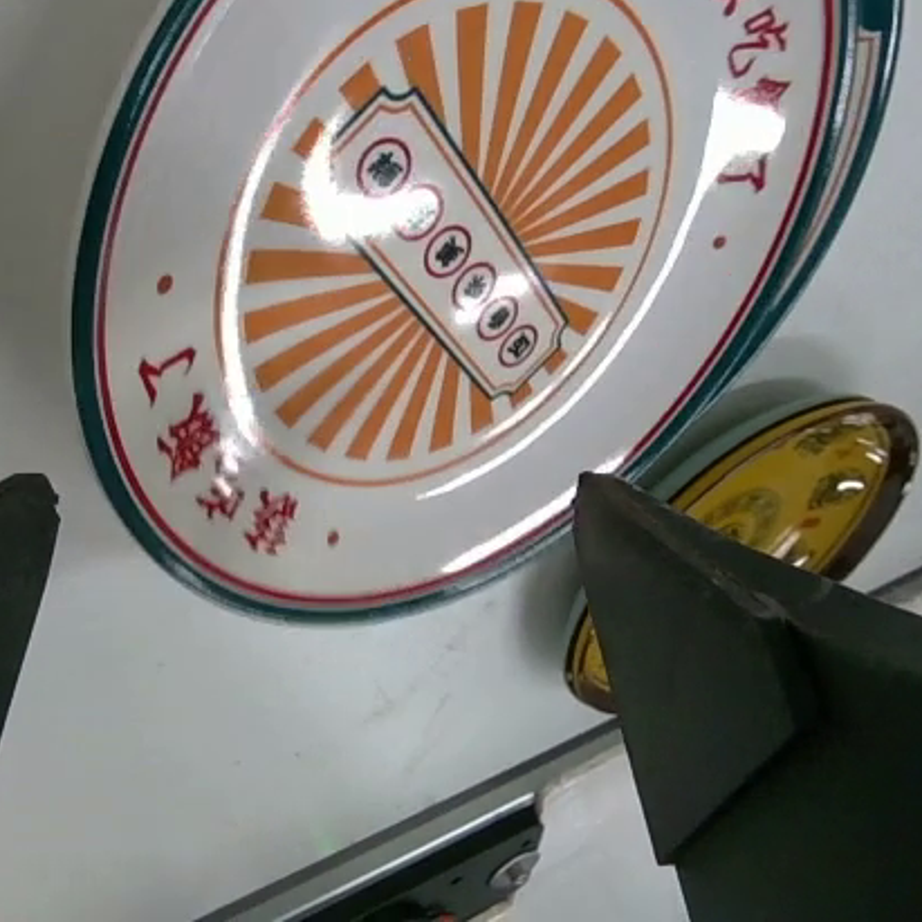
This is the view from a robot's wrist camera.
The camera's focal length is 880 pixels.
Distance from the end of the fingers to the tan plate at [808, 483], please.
Estimated at 23.3 centimetres.

